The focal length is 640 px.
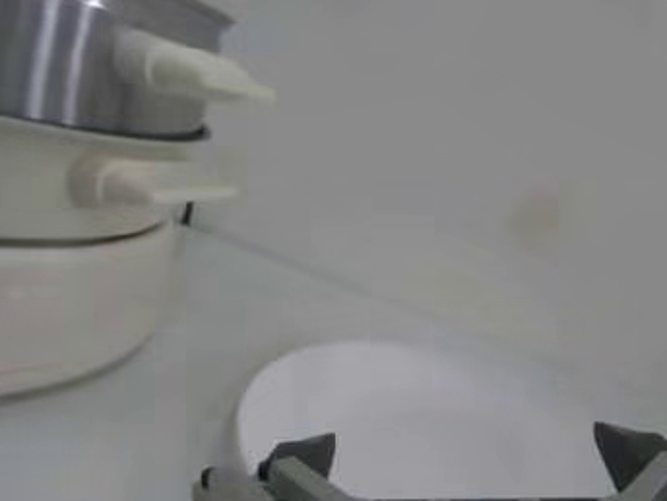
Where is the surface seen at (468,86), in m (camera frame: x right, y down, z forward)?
(0.138, -0.167, 0.651)

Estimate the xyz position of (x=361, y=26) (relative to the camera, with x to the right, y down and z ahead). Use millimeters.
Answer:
(31, -226, 667)

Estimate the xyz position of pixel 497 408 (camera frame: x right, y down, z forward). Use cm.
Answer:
(12.9, 12.4, 48.8)

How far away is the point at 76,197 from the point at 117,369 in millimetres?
134

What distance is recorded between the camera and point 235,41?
2.295 feet

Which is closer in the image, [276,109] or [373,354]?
[373,354]

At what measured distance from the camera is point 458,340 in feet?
2.130

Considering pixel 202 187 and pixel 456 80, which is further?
pixel 456 80

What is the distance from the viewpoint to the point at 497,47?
63.8cm

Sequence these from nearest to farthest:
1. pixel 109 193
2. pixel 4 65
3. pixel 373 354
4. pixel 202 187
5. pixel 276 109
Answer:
pixel 4 65, pixel 109 193, pixel 202 187, pixel 373 354, pixel 276 109

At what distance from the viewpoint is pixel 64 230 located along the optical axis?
0.339 meters

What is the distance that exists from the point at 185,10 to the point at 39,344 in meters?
0.186

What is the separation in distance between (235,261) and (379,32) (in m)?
0.273

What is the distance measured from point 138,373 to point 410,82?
1.313 feet

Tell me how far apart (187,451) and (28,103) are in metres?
0.184

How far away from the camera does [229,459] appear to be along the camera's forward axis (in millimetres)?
357

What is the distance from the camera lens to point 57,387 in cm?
38.6

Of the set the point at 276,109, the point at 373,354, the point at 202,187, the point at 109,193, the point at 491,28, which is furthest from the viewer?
the point at 276,109

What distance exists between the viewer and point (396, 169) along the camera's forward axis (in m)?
0.682

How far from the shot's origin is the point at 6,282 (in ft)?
1.080

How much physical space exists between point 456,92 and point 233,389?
0.386 meters

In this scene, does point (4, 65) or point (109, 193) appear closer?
point (4, 65)

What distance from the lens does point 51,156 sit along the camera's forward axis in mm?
317
